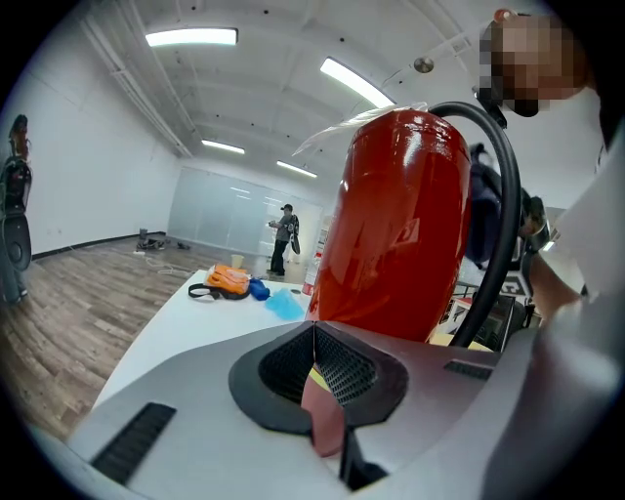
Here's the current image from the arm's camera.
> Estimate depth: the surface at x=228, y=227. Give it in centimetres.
Roughly 424.2 cm from the viewpoint.
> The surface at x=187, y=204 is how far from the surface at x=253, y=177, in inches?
Estimated: 90.0 in.
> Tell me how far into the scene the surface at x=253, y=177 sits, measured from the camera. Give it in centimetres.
Roughly 435.7 cm from the viewpoint.
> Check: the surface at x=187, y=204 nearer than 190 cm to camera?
No.
